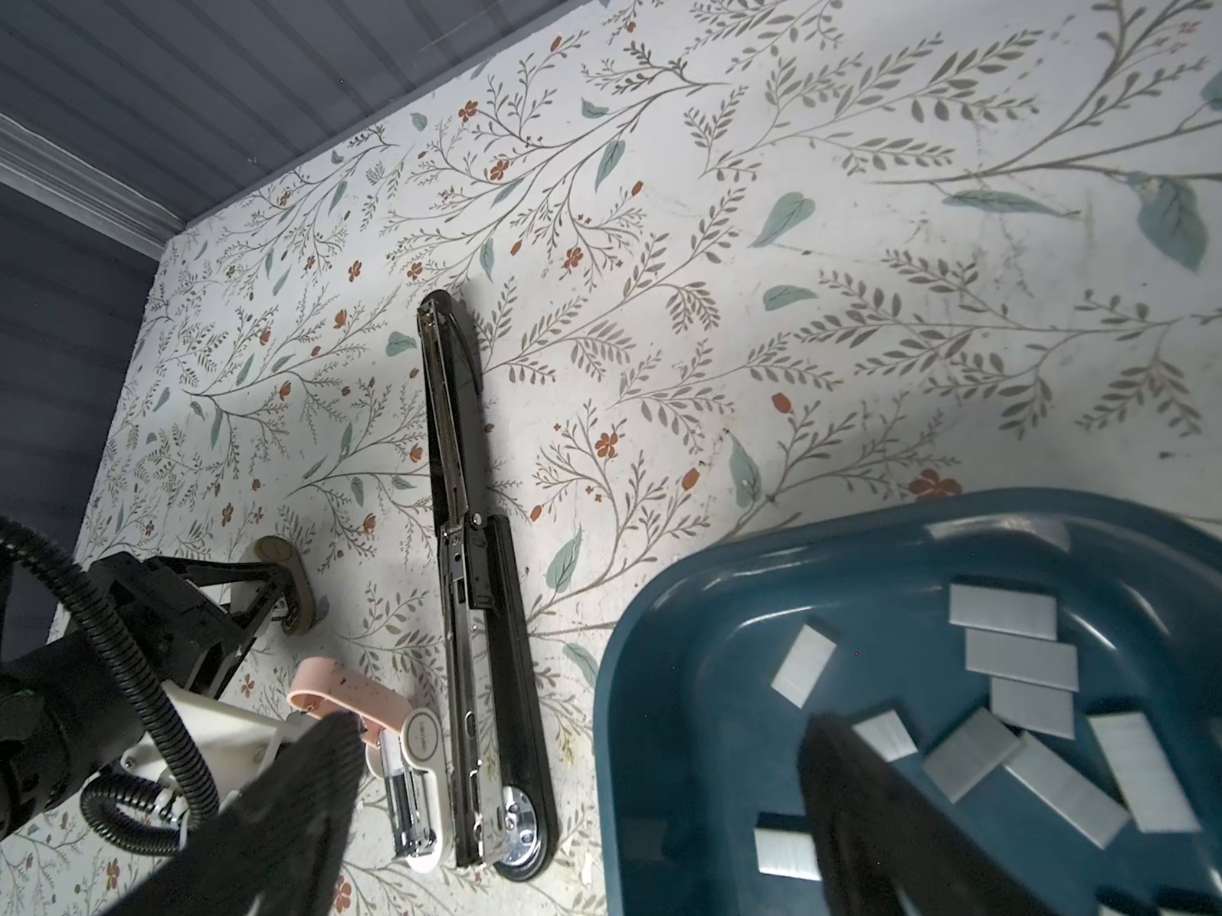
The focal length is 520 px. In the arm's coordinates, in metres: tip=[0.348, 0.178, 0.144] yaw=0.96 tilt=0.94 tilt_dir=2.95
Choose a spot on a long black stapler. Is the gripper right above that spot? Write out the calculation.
Long black stapler: pixel (502, 636)
Where the gripper would land: (737, 694)
Error right in the image ~ -0.110 m
Error up in the image ~ 0.022 m
Image right, in the arm's axes = (cos(yaw), sin(yaw)) = (cos(0.96), sin(0.96)) = (0.574, 0.819)
Image up, in the arm's axes = (-sin(yaw), cos(yaw)) = (-0.819, 0.574)
Move = error right * image right + error up * image up = -0.110 * (0.574, 0.819) + 0.022 * (-0.819, 0.574) = (-0.081, -0.077) m
Goal = tip + move = (0.348, 0.178) + (-0.081, -0.077) = (0.267, 0.101) m
Length of the move = sqrt((-0.081)**2 + (-0.077)**2) = 0.112 m
Lined up (within 0.02 m)? 0.112 >= 0.02, so no
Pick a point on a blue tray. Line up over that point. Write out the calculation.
Blue tray: pixel (668, 621)
Where the gripper would land: (737, 694)
Error right in the image ~ -0.011 m
Error up in the image ~ 0.023 m
Image right, in the arm's axes = (cos(yaw), sin(yaw)) = (cos(0.96), sin(0.96)) = (0.574, 0.819)
Image up, in the arm's axes = (-sin(yaw), cos(yaw)) = (-0.819, 0.574)
Move = error right * image right + error up * image up = -0.011 * (0.574, 0.819) + 0.023 * (-0.819, 0.574) = (-0.025, 0.004) m
Goal = tip + move = (0.348, 0.178) + (-0.025, 0.004) = (0.323, 0.182) m
Length of the move = sqrt((-0.025)**2 + 0.004**2) = 0.025 m
Lined up before the move (within 0.02 m)? 0.025 >= 0.02, so no
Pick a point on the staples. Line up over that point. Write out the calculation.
Staples: pixel (1019, 661)
Where the gripper would land: (737, 694)
Error right in the image ~ 0.089 m
Error up in the image ~ 0.011 m
Image right, in the arm's axes = (cos(yaw), sin(yaw)) = (cos(0.96), sin(0.96)) = (0.574, 0.819)
Image up, in the arm's axes = (-sin(yaw), cos(yaw)) = (-0.819, 0.574)
Move = error right * image right + error up * image up = 0.089 * (0.574, 0.819) + 0.011 * (-0.819, 0.574) = (0.042, 0.079) m
Goal = tip + move = (0.348, 0.178) + (0.042, 0.079) = (0.390, 0.257) m
Length of the move = sqrt(0.042**2 + 0.079**2) = 0.089 m
Lined up before the move (within 0.02 m)? 0.089 >= 0.02, so no
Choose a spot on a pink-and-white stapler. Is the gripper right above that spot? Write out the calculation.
Pink-and-white stapler: pixel (350, 695)
Where the gripper would land: (737, 694)
Error right in the image ~ -0.165 m
Error up in the image ~ -0.002 m
Image right, in the arm's axes = (cos(yaw), sin(yaw)) = (cos(0.96), sin(0.96)) = (0.574, 0.819)
Image up, in the arm's axes = (-sin(yaw), cos(yaw)) = (-0.819, 0.574)
Move = error right * image right + error up * image up = -0.165 * (0.574, 0.819) + (-0.002) * (-0.819, 0.574) = (-0.093, -0.136) m
Goal = tip + move = (0.348, 0.178) + (-0.093, -0.136) = (0.255, 0.042) m
Length of the move = sqrt((-0.093)**2 + (-0.136)**2) = 0.165 m
Lined up (within 0.02 m)? 0.165 >= 0.02, so no
